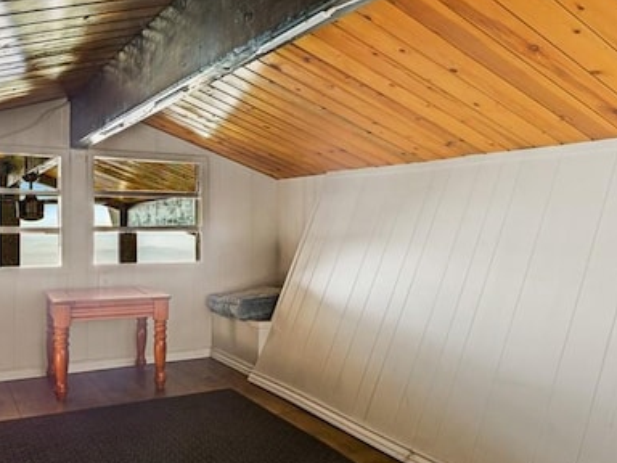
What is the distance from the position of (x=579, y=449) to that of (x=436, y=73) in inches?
68.7

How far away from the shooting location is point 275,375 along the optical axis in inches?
197

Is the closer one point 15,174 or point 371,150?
point 371,150

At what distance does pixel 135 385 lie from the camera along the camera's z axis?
202 inches

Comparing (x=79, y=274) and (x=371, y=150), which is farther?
(x=79, y=274)

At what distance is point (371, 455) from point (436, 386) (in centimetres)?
51

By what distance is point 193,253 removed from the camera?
6.15 metres

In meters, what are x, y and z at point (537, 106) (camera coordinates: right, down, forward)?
(1.04, -0.57, 2.90)

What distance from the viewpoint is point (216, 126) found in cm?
516

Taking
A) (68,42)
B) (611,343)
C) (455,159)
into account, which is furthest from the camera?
(455,159)

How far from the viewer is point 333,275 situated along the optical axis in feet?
16.0

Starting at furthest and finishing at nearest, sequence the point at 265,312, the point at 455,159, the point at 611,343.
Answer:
the point at 265,312 > the point at 455,159 > the point at 611,343

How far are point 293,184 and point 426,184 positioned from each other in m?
2.07

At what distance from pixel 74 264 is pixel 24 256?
15.0 inches

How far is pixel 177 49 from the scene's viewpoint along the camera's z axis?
114 inches

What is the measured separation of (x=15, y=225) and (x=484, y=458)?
408 centimetres

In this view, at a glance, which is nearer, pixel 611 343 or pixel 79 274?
pixel 611 343

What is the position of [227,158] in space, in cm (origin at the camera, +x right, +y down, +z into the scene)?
(-75, -68, 611)

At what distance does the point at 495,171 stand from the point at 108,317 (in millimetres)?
2999

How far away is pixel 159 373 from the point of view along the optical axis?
5.03 metres

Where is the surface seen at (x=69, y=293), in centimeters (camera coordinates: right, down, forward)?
(-184, 47, 522)

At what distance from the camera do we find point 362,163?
4852 millimetres

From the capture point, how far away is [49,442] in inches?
153
